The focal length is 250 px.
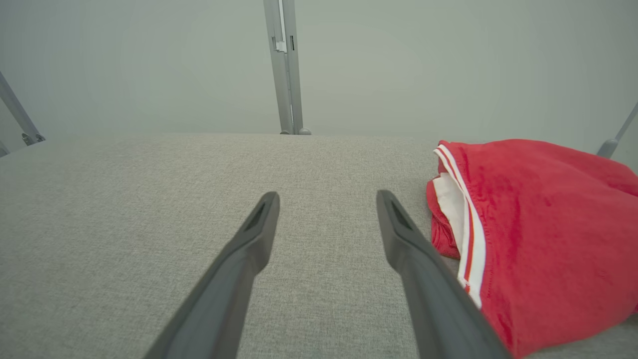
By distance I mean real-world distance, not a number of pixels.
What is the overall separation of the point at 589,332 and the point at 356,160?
27.2 cm

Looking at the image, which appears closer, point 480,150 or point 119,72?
point 480,150

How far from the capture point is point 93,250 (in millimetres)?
233

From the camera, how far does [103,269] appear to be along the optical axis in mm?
216

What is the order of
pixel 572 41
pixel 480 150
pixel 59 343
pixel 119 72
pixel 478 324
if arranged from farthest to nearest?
pixel 119 72, pixel 572 41, pixel 480 150, pixel 59 343, pixel 478 324

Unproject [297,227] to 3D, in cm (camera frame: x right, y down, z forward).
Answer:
(-2.1, 4.9, 24.8)

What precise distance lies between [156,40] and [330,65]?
0.504m

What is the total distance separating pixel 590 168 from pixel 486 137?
584 millimetres

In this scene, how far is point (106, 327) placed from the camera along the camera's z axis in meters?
0.178

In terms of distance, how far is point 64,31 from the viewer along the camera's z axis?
0.697 metres

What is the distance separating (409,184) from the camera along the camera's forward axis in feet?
0.996

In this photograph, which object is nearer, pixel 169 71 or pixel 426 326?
pixel 426 326

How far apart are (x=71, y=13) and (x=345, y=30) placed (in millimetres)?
798

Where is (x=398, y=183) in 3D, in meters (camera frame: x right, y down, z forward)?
(0.099, 0.006, 0.306)

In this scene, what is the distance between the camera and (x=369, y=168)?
336 mm

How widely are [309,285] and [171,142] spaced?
390 millimetres

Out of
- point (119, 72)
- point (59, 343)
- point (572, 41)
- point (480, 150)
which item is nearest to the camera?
point (59, 343)

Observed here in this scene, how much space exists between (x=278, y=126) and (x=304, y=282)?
0.662 metres

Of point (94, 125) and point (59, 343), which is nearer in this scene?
point (59, 343)

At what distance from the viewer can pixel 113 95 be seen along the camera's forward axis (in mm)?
796

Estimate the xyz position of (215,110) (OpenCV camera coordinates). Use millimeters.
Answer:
(-334, -218, 788)

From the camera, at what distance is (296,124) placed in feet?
2.620

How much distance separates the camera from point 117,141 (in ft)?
1.507
